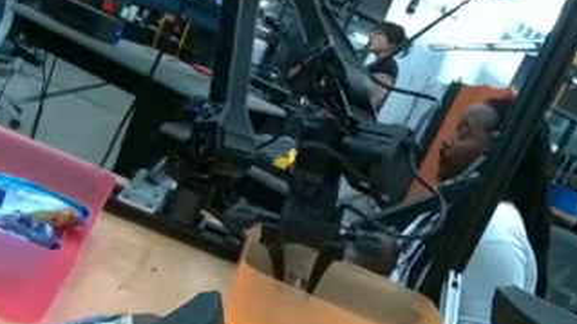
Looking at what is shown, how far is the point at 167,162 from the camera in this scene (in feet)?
2.57

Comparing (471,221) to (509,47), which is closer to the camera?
(471,221)

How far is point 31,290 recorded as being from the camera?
42.8 centimetres

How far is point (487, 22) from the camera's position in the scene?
458.8 centimetres

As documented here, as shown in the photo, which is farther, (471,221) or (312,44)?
(471,221)

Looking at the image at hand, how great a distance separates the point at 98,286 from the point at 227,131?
26.8 centimetres

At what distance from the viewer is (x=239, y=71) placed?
75.5 cm

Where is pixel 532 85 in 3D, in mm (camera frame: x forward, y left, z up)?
(766, -319, 99)

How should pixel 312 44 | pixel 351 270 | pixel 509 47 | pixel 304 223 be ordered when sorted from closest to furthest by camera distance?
pixel 304 223 < pixel 312 44 < pixel 351 270 < pixel 509 47

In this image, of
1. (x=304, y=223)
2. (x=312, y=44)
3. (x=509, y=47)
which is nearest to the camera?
(x=304, y=223)

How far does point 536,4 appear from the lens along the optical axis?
447.5 cm

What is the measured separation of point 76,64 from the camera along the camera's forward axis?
4.051ft

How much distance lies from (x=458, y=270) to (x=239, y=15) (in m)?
0.45

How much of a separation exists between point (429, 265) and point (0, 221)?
1.810 feet

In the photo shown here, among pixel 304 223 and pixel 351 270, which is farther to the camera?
pixel 351 270

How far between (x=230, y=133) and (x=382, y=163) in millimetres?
225

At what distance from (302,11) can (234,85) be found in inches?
5.16

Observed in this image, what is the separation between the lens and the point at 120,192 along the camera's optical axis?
0.78m

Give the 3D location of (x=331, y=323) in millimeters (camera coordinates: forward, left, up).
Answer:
(565, -43, -158)

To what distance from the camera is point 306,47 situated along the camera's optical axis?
0.67 m

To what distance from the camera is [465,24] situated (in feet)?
15.20

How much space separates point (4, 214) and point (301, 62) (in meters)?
0.34

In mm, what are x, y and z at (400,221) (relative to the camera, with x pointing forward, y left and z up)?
(788, -152, -81)
